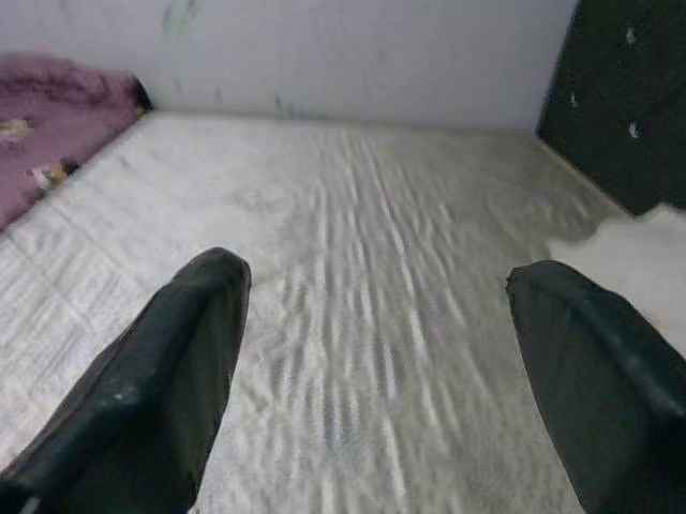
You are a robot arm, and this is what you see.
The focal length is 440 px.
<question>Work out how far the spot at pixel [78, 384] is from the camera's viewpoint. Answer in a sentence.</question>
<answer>Its depth is about 6.0 cm.</answer>
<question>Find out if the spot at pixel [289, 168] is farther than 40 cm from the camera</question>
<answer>yes</answer>
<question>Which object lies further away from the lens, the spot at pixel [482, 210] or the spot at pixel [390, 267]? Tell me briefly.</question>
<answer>Looks like the spot at pixel [482, 210].</answer>
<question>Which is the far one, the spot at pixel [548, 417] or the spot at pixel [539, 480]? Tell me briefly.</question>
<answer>Farther: the spot at pixel [539, 480]</answer>
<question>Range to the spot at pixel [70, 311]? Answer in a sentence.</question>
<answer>The depth is 62.9 cm.</answer>
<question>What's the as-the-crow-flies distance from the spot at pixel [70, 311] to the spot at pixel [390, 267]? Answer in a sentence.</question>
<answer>It comes to 50.3 cm.</answer>
